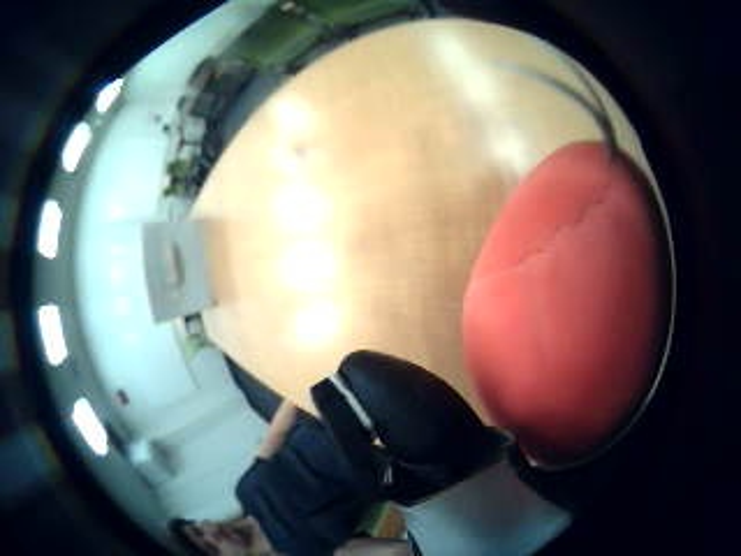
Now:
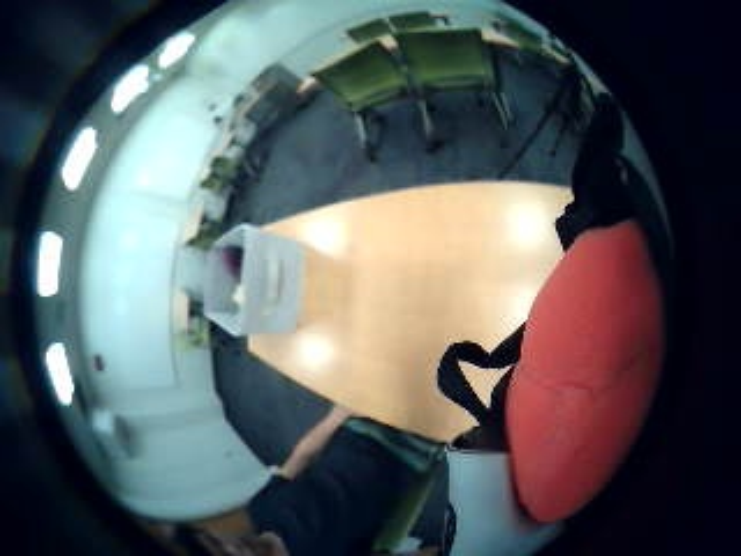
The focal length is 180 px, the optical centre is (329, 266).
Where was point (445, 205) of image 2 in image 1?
[284, 110]
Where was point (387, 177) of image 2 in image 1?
hidden
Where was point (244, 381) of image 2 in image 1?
hidden
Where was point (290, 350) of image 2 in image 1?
[222, 330]
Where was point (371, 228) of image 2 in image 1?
[232, 177]
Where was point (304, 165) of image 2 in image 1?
hidden
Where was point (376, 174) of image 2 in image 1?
hidden
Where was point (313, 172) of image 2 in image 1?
hidden
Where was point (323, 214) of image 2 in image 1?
[209, 182]
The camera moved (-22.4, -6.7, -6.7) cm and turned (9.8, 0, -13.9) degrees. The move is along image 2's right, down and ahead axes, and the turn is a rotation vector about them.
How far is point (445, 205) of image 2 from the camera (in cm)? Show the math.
Same point in image 1: (284, 110)
Lens distortion: too large to triangulate
Depth by eye ≈ 28.2 cm
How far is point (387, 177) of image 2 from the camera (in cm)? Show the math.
Same point in image 1: hidden, so can't triangulate
Depth by eye ≈ 122.0 cm
